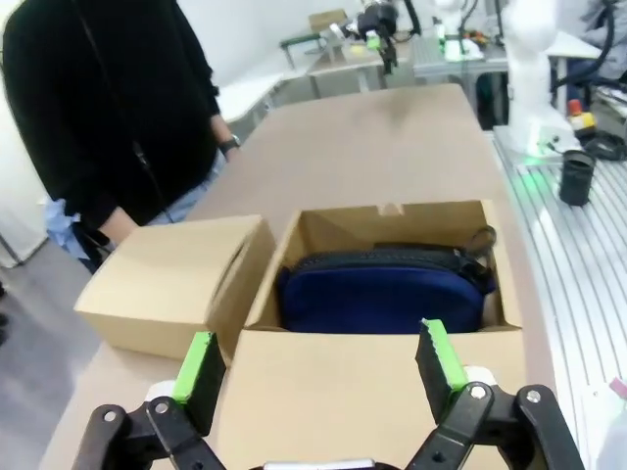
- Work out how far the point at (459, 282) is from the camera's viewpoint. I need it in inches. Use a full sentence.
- The camera is separated from the point at (459, 282) by 11.9 in.
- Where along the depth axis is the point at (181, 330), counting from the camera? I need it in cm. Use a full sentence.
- The distance between the lens and the point at (181, 330) is 34.7 cm.
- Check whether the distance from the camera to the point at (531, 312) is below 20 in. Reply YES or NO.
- YES
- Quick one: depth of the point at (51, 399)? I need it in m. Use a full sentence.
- Measured from the camera, the point at (51, 399) is 1.301 m away.
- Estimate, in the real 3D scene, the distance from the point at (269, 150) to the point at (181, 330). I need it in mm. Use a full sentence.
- As the crow flies, the point at (269, 150) to the point at (181, 330) is 574 mm.
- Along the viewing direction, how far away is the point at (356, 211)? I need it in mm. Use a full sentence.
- The point at (356, 211) lies at roughly 435 mm from the camera.
